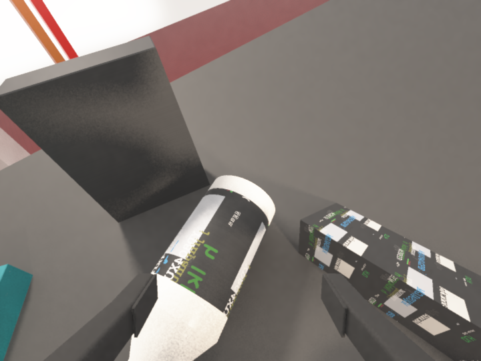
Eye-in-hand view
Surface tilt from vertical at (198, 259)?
77 degrees.
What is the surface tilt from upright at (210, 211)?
83 degrees.
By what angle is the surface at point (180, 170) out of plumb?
0 degrees.
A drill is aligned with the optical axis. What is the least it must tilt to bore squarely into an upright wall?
47 degrees.
